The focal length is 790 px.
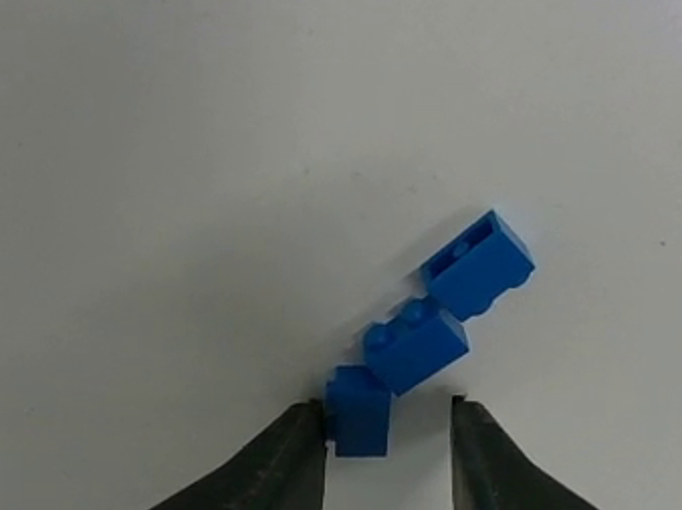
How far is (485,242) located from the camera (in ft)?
0.411

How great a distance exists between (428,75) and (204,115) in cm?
3.4

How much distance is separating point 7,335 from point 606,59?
108 mm

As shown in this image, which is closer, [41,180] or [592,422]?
[41,180]

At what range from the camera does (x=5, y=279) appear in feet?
0.439

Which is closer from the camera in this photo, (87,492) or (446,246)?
(446,246)

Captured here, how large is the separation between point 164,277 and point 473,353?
5.6cm

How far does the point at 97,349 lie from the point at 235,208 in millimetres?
37

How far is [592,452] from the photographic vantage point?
0.156m

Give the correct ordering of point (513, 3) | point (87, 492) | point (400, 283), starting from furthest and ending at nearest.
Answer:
point (87, 492)
point (400, 283)
point (513, 3)

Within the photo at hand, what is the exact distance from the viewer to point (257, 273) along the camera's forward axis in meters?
0.134

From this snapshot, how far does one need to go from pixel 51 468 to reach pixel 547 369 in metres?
0.097

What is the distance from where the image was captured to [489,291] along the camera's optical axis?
0.425ft

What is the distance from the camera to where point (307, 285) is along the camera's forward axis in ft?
0.444

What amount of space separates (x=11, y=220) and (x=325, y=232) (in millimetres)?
49

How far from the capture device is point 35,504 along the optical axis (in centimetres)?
15.9

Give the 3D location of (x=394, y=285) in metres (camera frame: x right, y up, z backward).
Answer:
(0.009, -0.005, -0.136)

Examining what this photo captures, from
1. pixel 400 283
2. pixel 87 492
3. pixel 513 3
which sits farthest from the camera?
pixel 87 492

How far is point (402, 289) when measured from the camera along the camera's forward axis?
13.6cm

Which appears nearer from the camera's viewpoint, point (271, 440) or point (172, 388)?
point (271, 440)

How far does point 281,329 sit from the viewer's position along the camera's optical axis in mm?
140

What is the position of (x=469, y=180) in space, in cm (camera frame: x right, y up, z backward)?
(2.1, 1.2, -12.7)

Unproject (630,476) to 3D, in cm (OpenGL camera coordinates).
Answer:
(6.2, -4.7, -16.0)
